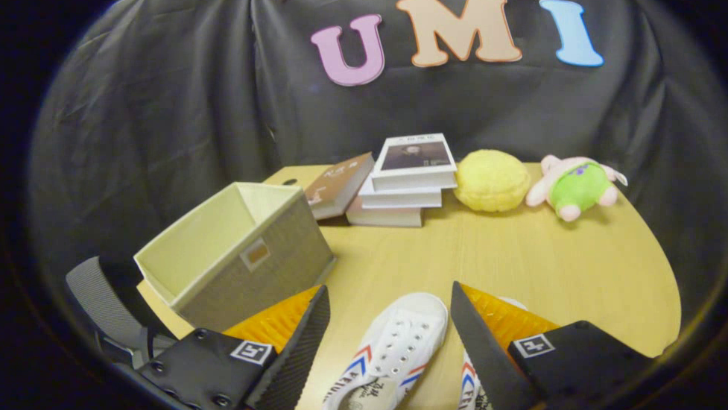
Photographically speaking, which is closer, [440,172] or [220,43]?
[440,172]

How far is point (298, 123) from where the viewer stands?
3.273ft

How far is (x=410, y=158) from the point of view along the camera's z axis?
0.514m

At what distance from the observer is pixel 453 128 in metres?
0.744

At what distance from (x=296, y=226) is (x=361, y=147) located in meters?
0.671

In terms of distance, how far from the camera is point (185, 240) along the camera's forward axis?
0.347m

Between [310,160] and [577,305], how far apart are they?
3.598 feet

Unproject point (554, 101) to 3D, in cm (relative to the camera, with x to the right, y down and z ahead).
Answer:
(57.5, -36.5, 51.1)

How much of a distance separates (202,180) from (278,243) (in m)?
0.752

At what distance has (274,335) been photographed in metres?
0.088

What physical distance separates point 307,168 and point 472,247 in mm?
673

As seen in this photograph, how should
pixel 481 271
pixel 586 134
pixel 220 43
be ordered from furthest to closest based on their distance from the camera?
1. pixel 220 43
2. pixel 586 134
3. pixel 481 271

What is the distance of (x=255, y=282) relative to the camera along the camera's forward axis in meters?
0.279

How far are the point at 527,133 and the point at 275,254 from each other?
2.578 ft

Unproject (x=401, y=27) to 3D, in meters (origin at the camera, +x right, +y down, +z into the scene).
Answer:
(0.100, -0.666, 0.593)

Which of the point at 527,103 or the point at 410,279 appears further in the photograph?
the point at 527,103

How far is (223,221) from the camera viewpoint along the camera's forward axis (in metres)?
0.423

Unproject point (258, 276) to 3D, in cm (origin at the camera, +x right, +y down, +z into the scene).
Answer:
(-13.7, 10.5, 28.4)

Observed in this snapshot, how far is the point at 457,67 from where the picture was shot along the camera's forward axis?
610mm

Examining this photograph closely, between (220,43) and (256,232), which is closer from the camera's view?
(256,232)

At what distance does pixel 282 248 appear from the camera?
12.75 inches

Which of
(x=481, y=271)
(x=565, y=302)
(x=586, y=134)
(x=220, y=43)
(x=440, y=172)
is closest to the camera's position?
(x=565, y=302)

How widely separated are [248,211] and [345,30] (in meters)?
0.778
